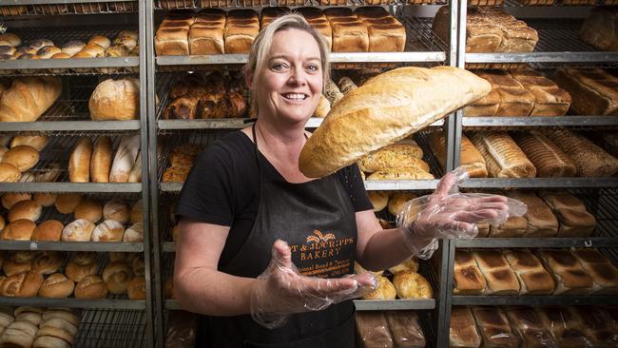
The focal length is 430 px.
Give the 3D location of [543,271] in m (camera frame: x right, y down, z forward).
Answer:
(1.35, 0.56, 2.50)

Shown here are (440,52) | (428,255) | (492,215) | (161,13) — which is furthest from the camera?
(161,13)

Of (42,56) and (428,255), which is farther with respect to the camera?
(42,56)

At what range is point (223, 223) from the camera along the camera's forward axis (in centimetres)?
140

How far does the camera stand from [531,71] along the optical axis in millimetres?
2658

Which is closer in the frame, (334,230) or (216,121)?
(334,230)

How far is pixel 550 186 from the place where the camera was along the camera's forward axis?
7.67 ft

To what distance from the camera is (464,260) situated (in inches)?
101

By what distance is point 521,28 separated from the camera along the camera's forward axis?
240cm

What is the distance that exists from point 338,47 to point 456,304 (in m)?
1.59

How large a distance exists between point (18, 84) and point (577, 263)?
3.40 m

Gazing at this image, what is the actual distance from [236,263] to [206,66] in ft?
4.35

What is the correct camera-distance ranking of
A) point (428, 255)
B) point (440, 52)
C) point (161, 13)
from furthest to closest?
1. point (161, 13)
2. point (440, 52)
3. point (428, 255)

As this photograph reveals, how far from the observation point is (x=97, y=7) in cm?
242

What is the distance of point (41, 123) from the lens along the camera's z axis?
2.31 m

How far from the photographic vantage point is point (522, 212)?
1293 mm

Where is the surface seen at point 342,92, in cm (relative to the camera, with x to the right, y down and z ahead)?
(19, -47, 249)

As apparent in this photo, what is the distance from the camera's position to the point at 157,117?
7.68 feet

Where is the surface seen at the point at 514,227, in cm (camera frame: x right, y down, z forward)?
(116, 30, 244)

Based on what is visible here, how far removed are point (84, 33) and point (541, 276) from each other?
324 cm

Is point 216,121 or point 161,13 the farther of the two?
point 161,13

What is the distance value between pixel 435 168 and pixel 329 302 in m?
1.78

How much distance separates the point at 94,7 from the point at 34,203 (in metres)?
1.21
